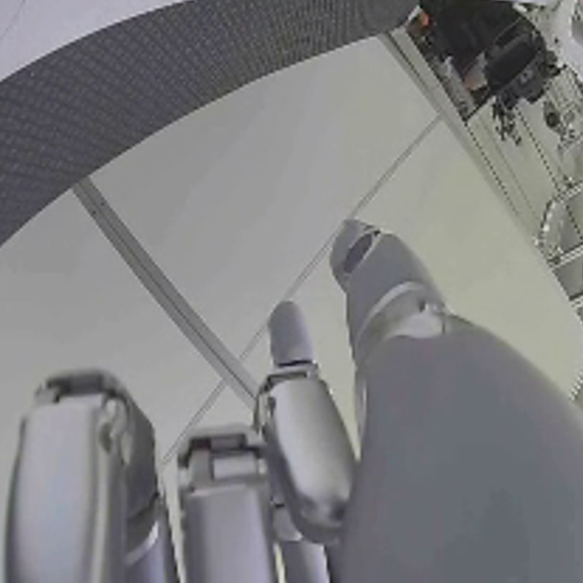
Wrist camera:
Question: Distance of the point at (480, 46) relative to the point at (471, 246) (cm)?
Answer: Roughly 90.1 centimetres.

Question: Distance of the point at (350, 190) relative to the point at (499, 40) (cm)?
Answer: Roughly 103.5 centimetres.

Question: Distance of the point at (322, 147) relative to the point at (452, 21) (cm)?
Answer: Roughly 107.1 centimetres.

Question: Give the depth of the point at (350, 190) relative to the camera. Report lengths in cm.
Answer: Estimated at 119.7 centimetres.

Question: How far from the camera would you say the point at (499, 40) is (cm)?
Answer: 147.0 centimetres, roughly.

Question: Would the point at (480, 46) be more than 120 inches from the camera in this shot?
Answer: no

